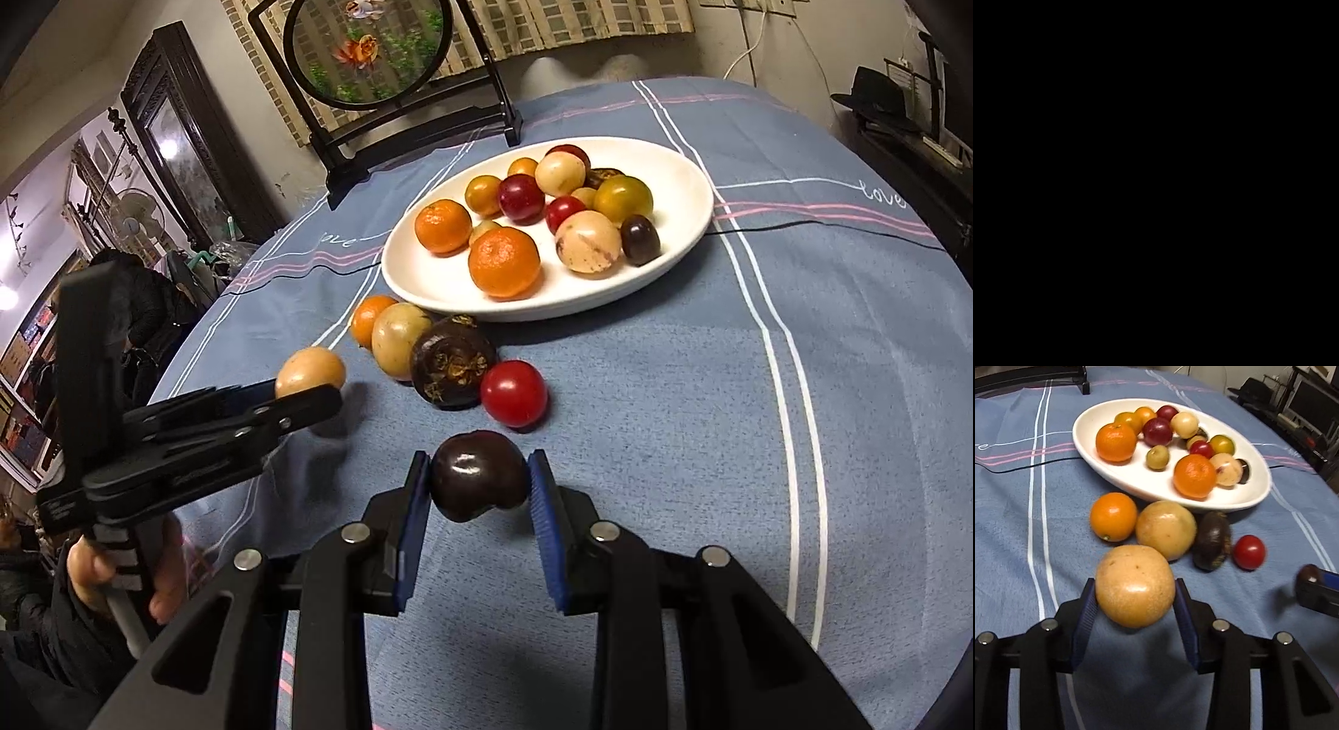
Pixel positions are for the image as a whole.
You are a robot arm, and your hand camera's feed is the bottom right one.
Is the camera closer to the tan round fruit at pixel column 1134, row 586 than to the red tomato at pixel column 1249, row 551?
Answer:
Yep.
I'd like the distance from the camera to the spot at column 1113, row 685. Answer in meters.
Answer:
In camera coordinates, the spot at column 1113, row 685 has a depth of 0.115 meters.
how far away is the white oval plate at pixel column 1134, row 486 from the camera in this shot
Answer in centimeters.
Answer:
The white oval plate at pixel column 1134, row 486 is at a depth of 17.0 centimeters.
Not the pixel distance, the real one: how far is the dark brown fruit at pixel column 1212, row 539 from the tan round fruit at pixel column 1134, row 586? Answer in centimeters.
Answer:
The direct distance between the dark brown fruit at pixel column 1212, row 539 and the tan round fruit at pixel column 1134, row 586 works out to 7.9 centimeters.
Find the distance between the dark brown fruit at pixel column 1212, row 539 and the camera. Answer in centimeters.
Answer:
From where the picture was taken, the dark brown fruit at pixel column 1212, row 539 is about 15.9 centimeters away.
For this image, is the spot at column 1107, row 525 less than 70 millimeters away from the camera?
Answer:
Nope.
